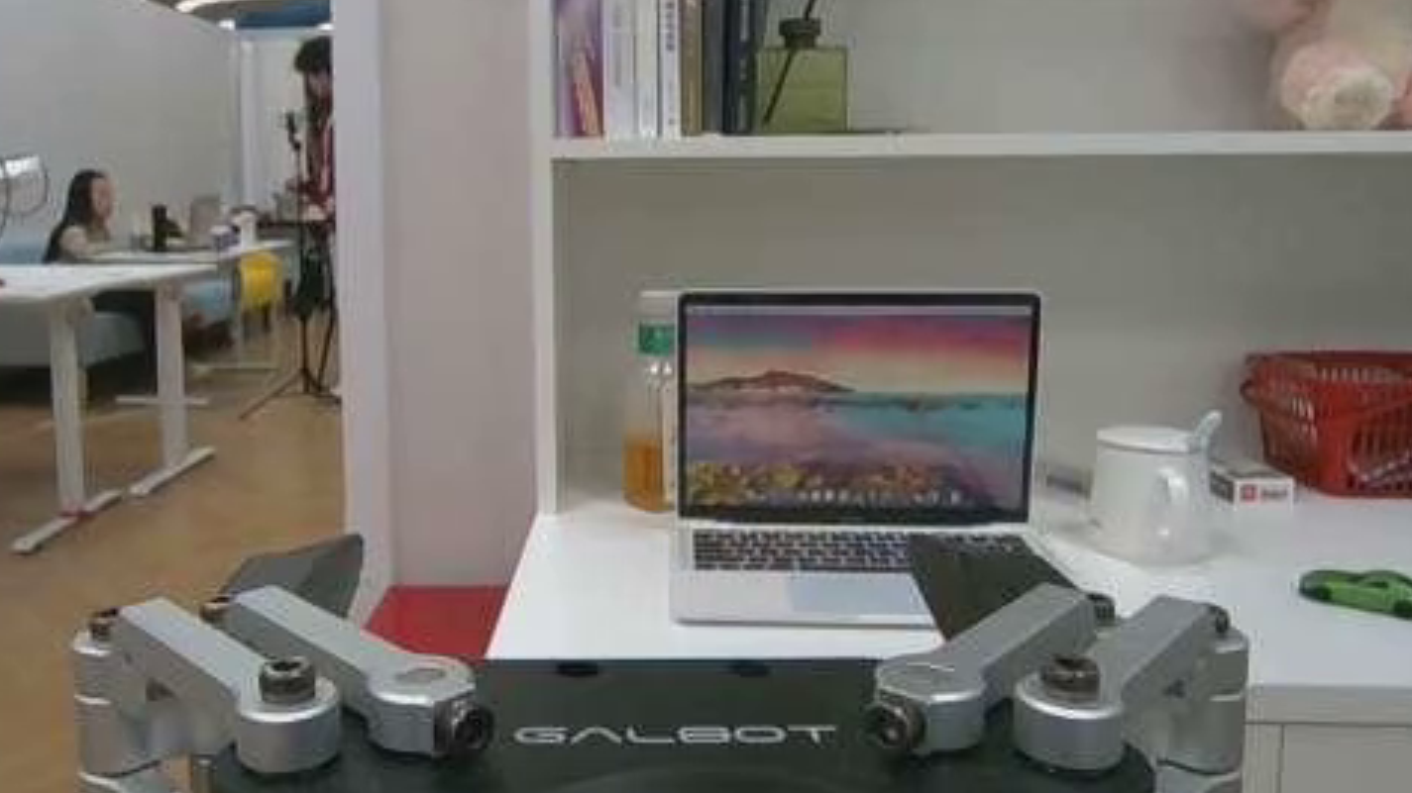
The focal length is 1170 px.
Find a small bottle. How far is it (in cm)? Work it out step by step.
Pixel: (649, 384)
Edges: (651, 292), (651, 509)
Span in the image = 509 - 292 = 217 px
Real span ≈ 20.3 cm
Depth = focal length × real span / span in the image = 1170 × 20.3 / 217 = 109.5 cm
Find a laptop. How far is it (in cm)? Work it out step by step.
Pixel: (854, 423)
Edges: (678, 453), (1028, 460)
Span in the image = √((1028 - 678)² + (460 - 453)²) = 350 px
Real span ≈ 29.8 cm
Depth = focal length × real span / span in the image = 1170 × 29.8 / 350 = 99.6 cm
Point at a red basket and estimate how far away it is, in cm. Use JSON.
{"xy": [1357, 423], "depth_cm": 109.6}
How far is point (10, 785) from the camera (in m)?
2.070
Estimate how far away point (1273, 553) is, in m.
0.966
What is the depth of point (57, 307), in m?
3.414
